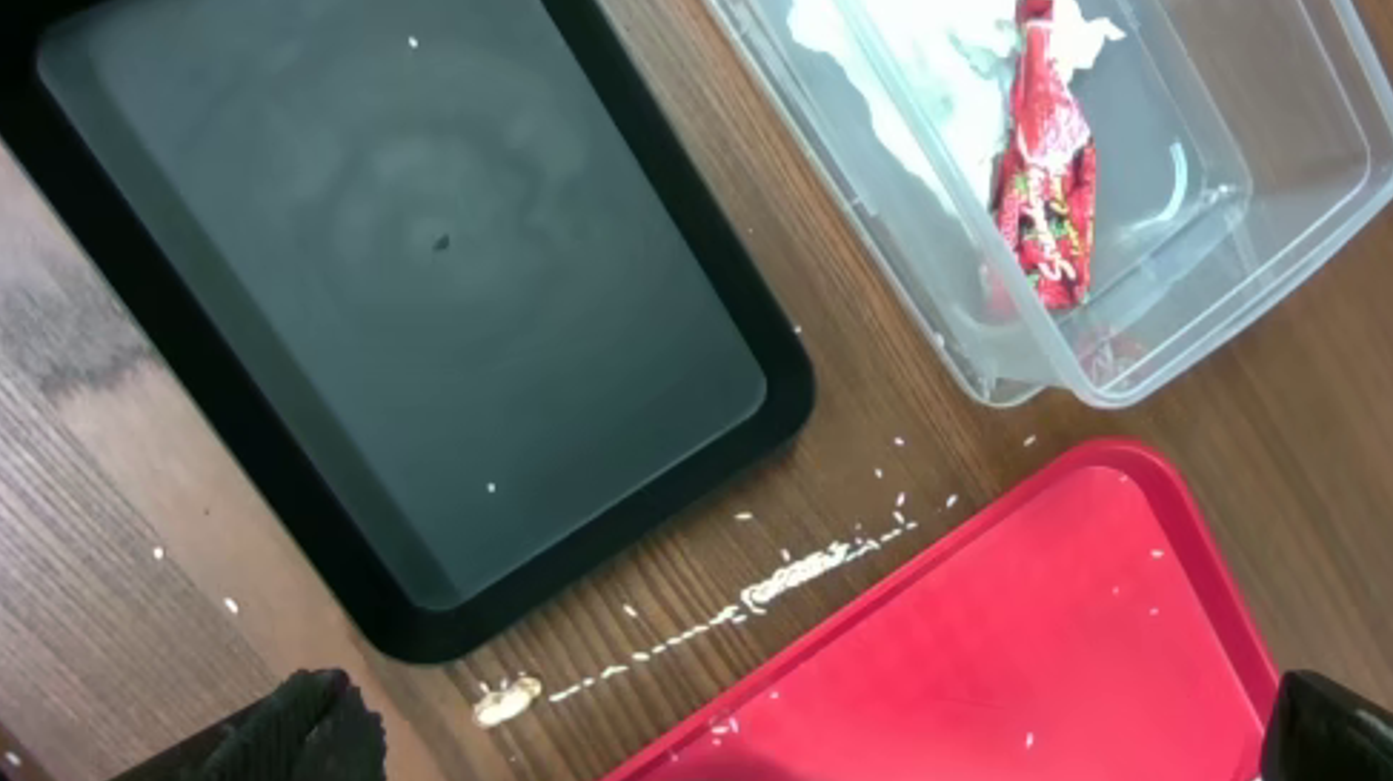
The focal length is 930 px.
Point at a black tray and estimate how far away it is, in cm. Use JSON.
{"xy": [336, 130], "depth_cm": 34.7}
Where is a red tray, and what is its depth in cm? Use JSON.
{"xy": [1008, 719], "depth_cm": 43.1}
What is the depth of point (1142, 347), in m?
0.364
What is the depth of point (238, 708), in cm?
34.0
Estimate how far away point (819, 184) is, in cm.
40.3
